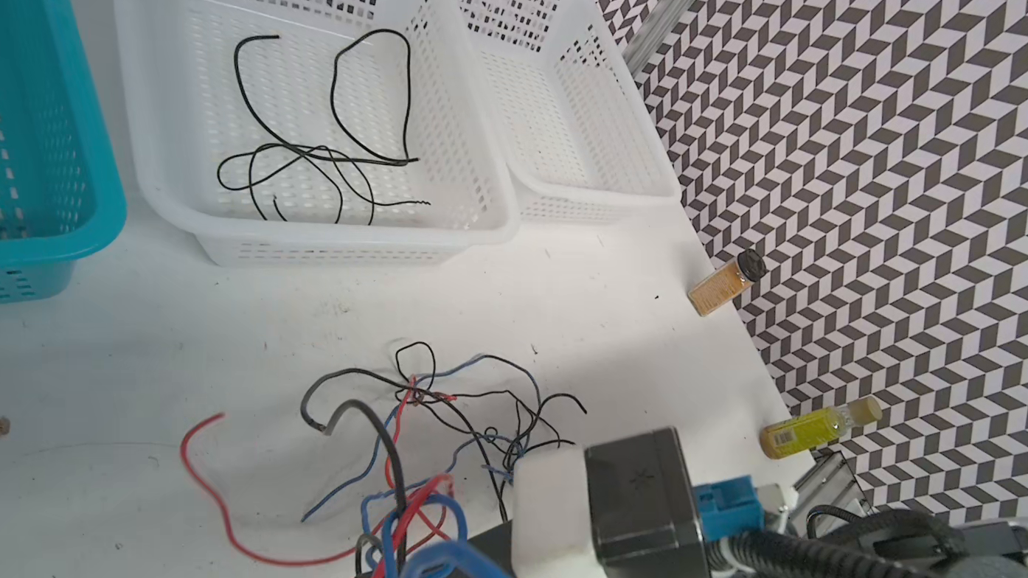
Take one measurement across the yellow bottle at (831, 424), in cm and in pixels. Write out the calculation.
True size ≈ 15.2 cm
Edge pixels: (761, 447), (880, 409)
Size in pixels = √((880 - 761)² + (447 - 409)²) = 125 px
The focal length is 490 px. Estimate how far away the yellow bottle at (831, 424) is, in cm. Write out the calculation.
Distance from the camera = focal length · true size / size in pixels = 490 · 15.2 / 125 = 59.6 cm
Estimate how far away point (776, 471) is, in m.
0.68
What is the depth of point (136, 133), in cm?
30.1
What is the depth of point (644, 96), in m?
0.90
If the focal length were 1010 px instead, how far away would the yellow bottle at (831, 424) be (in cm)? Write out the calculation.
Distance from the camera = focal length · true size / size in pixels = 1010 · 15.2 / 125 = 122.8 cm
